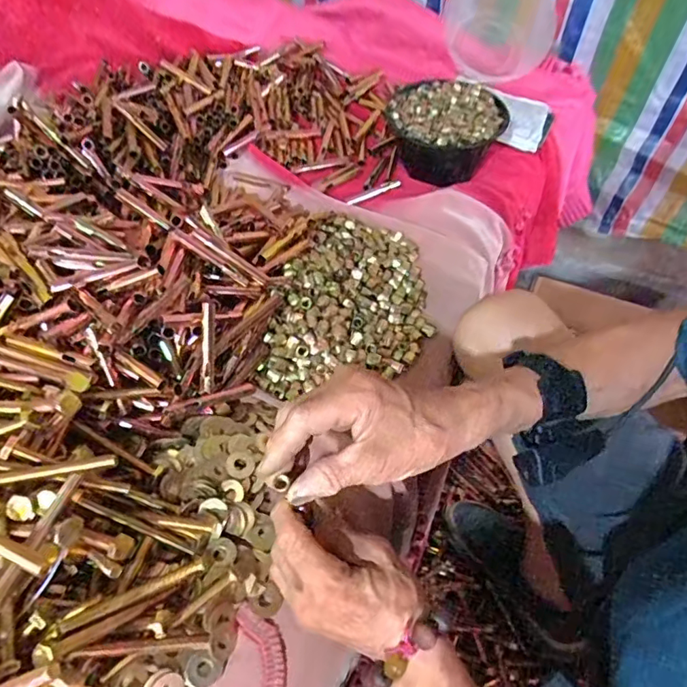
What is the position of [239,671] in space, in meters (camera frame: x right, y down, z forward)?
(-0.074, 0.236, 0.357)

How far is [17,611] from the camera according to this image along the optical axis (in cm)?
32.5

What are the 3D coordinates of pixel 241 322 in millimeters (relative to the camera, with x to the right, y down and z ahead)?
(-97, -19, 494)

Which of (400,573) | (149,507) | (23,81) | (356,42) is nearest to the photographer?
(400,573)

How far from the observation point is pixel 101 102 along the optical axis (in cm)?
68.0

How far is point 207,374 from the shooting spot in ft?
1.552

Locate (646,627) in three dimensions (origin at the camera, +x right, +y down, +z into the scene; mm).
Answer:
(210, 197, 333)

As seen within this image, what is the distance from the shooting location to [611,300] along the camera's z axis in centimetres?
103.3

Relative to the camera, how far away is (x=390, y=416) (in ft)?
1.078

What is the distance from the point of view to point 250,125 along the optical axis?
75.4 cm

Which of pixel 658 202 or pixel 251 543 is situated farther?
pixel 658 202

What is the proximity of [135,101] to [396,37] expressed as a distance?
446 mm

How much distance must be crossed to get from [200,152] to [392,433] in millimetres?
558

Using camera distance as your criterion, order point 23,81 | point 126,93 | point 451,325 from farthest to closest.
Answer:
point 23,81 > point 126,93 > point 451,325

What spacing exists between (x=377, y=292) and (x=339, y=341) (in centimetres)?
8.8

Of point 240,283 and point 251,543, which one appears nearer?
point 251,543

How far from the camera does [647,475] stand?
1.543ft

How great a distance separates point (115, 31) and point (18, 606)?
887mm

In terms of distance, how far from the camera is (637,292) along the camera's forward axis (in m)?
1.218

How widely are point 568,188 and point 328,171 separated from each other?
49.1 centimetres

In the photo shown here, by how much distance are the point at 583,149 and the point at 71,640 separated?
1.017 metres

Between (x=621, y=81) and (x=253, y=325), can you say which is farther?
(x=621, y=81)

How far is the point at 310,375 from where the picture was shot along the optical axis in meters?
0.514
